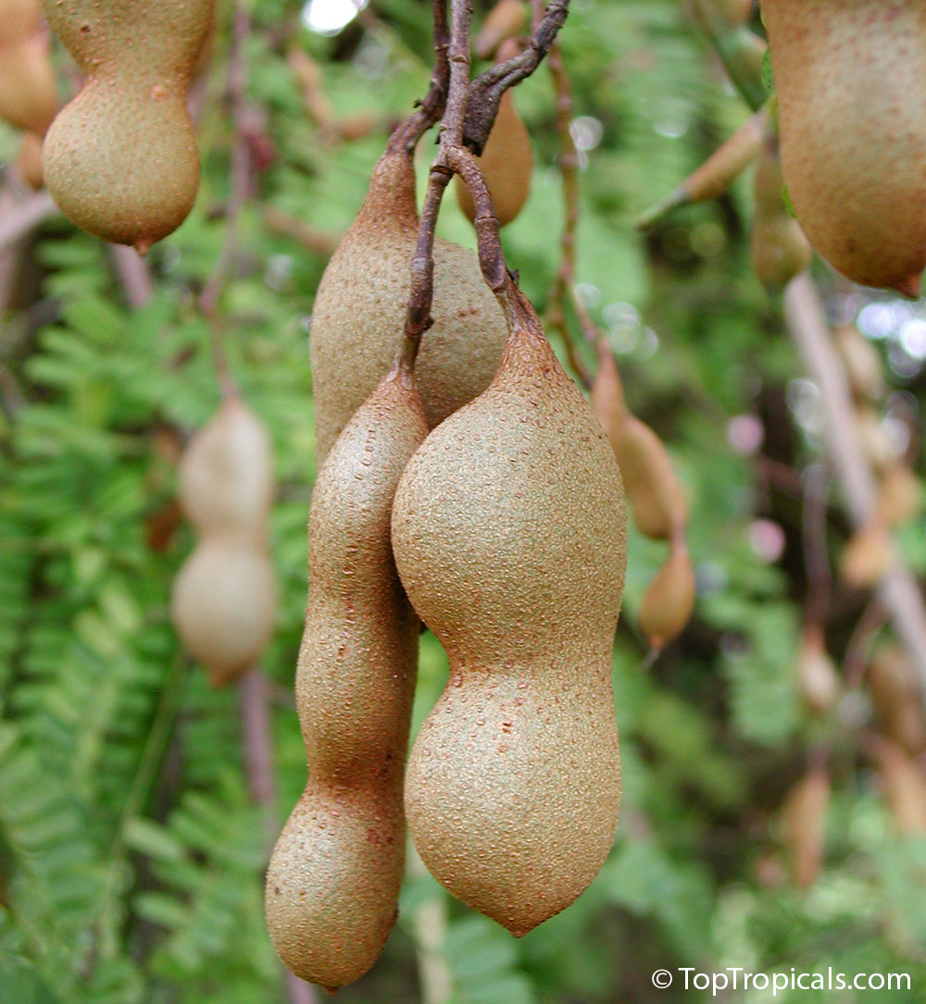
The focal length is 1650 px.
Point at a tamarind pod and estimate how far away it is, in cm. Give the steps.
Pixel: (351, 706)
Opposite edges: (331, 987), (391, 375)
Apparent span = sqrt((391 - 331)**2 + (987 - 375)**2) = 615 px
Real span ~ 7.9 cm
Distance = focal length * real span / apparent span = 1650 * 7.9 / 615 = 21.2 cm
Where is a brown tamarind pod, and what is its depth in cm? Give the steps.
Pixel: (519, 639)
Opposite edges: (519, 293), (519, 935)
Apparent span = 935 - 293 = 642 px
Real span ~ 7.7 cm
Distance = focal length * real span / apparent span = 1650 * 7.7 / 642 = 19.8 cm
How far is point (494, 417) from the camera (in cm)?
19.8
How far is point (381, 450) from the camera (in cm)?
20.8
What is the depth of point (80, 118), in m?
0.22
